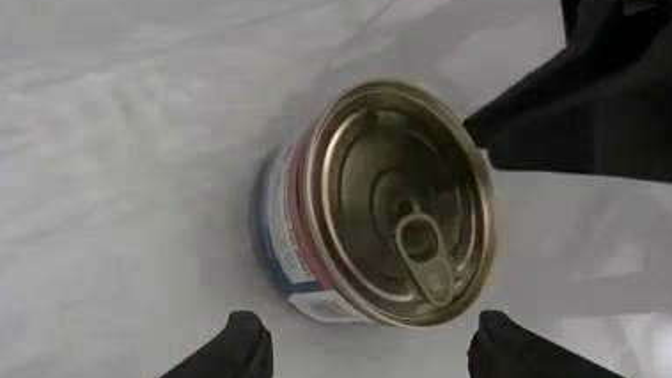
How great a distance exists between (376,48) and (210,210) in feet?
0.381

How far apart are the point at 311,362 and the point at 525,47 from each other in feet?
0.757

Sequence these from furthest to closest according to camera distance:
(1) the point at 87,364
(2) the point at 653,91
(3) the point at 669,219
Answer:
(3) the point at 669,219 > (2) the point at 653,91 > (1) the point at 87,364

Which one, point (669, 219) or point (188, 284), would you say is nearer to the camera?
point (188, 284)

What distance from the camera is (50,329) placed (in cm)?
15.8

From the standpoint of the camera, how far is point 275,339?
200 mm

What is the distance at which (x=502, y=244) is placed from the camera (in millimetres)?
288

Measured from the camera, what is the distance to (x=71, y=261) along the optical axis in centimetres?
16.6

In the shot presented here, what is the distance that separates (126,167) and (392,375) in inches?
5.11

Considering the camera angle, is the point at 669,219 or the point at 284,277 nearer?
the point at 284,277

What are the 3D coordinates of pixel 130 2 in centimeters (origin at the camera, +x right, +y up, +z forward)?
(-7.0, 6.3, 19.9)

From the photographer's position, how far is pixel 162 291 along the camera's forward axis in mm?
180

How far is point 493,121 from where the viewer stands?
0.700 ft

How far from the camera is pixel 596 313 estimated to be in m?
0.325

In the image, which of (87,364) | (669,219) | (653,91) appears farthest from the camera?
(669,219)

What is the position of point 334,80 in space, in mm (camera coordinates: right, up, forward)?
(-1, 45, 247)

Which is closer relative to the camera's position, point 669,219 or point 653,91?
point 653,91

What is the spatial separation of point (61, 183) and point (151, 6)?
7.3 cm

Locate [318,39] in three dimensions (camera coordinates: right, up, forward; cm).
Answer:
(-0.8, 6.2, 24.7)

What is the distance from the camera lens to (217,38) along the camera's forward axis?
0.217m

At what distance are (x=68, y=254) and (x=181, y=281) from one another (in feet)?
0.119

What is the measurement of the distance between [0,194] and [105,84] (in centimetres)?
4.9

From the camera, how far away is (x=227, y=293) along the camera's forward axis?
19.4 centimetres
